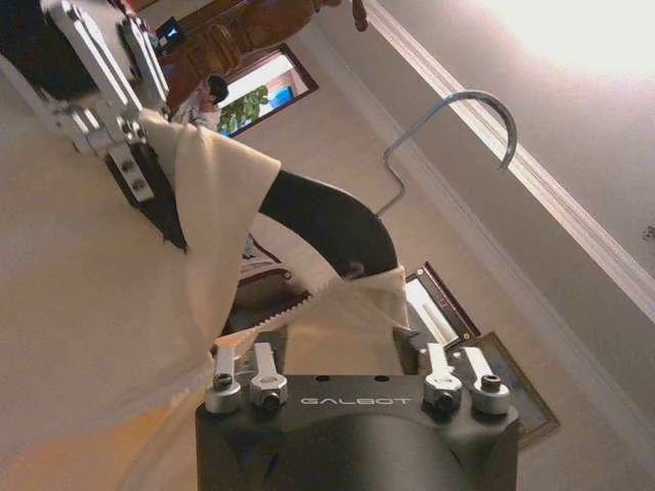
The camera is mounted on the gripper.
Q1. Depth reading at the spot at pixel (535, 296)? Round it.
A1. 3.4 metres

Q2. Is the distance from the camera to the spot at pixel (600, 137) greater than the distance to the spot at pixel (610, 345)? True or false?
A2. False

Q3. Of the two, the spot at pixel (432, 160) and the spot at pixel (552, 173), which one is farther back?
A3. The spot at pixel (432, 160)

